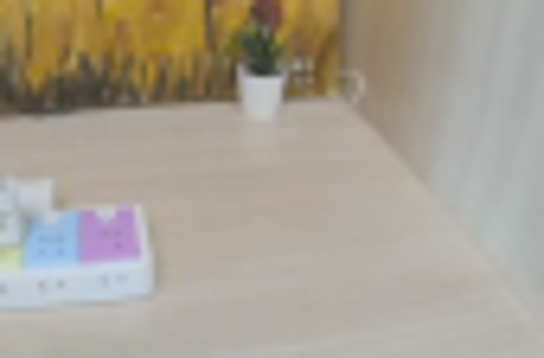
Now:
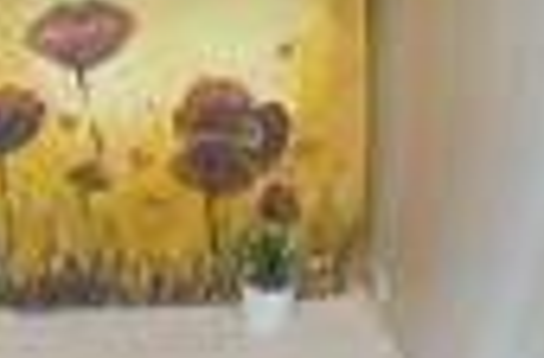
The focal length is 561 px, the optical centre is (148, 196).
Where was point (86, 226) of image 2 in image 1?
[99, 29]
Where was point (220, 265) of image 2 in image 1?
[217, 62]
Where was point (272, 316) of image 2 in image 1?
[265, 102]
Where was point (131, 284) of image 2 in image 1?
[138, 81]
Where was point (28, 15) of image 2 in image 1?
out of view
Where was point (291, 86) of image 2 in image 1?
out of view
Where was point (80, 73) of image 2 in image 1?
out of view
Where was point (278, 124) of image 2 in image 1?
out of view
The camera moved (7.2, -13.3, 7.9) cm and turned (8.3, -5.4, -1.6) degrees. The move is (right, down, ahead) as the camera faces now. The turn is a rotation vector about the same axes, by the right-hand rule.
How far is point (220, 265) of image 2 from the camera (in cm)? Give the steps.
Match in image 1: (217, 62)
Lens distortion: small
Corrected for the turn = (217, 62) rotated by (-8.3, 5.4, 1.6) degrees = (272, 147)
Shift in y = 147 - 265 = -118 px
Pixels from centre = 147 - 196 = -49 px
Depth = (focal length · move down - pixels from centre · move ahead) / shift = (561 · (-13.3) - (-49) · 7.9) / (-118) = (-7461.3 - (-387.1)) / (-118) = -7074.2 / (-118) = 60.0 cm
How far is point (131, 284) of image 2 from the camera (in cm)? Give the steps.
Match in image 1: (138, 81)
Lens distortion: small
Corrected for the turn = (138, 81) rotated by (-8.3, 5.4, 1.6) degrees = (193, 164)
Shift in y = 164 - 284 = -120 px
Pixels from centre = 164 - 196 = -32 px
Depth = (focal length · move down - pixels from centre · move ahead) / shift = (561 · (-13.3) - (-32) · 7.9) / (-120) = (-7461.3 - (-252.8)) / (-120) = -7208.5 / (-120) = 60.1 cm
